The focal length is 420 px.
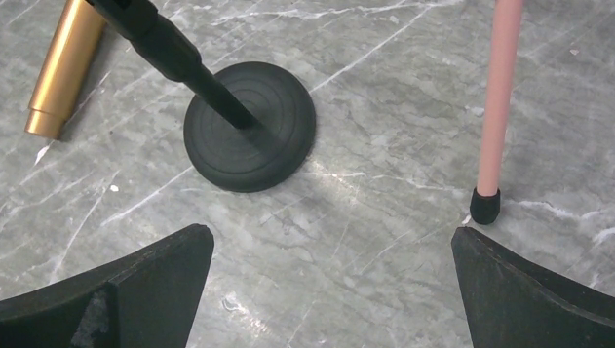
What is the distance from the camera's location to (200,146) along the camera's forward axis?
351mm

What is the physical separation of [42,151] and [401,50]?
335 millimetres

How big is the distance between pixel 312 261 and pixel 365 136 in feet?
0.341

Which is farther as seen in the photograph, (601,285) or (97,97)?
(97,97)

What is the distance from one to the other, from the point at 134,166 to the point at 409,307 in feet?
0.842

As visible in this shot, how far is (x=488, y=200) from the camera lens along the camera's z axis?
0.884 ft

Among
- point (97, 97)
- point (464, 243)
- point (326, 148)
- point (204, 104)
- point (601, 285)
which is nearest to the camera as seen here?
point (464, 243)

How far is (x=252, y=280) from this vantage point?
324 millimetres

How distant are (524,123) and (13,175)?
1.457 feet

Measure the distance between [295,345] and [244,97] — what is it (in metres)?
0.195

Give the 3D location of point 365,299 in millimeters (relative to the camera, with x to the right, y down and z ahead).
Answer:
(42, 90, 298)

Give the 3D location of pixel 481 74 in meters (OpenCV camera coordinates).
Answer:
(0.135, -0.077, 0.318)

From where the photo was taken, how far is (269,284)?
0.319 m

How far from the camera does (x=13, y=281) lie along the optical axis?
1.243ft

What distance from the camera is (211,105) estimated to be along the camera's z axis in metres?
0.296

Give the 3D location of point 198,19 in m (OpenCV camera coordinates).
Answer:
(-0.099, -0.141, 0.401)

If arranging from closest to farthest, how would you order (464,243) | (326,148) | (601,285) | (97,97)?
(464,243)
(601,285)
(326,148)
(97,97)

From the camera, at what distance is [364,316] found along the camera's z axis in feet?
0.970

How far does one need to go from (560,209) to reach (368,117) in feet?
0.508

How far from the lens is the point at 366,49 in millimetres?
349

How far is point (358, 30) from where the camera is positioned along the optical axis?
0.356 meters

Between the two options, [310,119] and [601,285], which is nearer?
[601,285]
